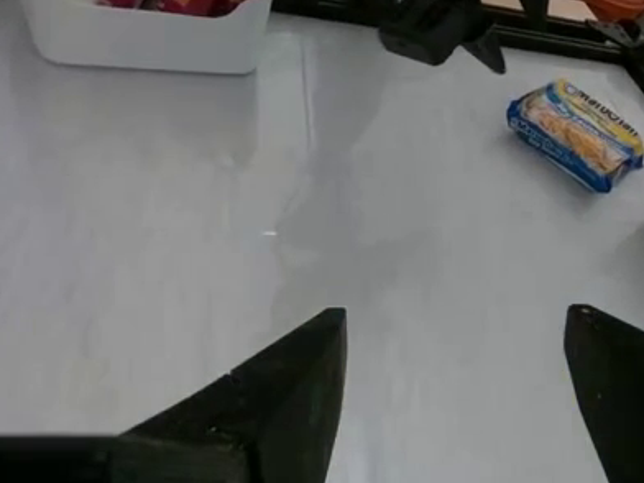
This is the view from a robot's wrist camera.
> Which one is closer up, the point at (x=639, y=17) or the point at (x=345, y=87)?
point at (x=345, y=87)
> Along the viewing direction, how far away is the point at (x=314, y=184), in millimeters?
429
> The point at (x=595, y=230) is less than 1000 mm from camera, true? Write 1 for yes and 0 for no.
1
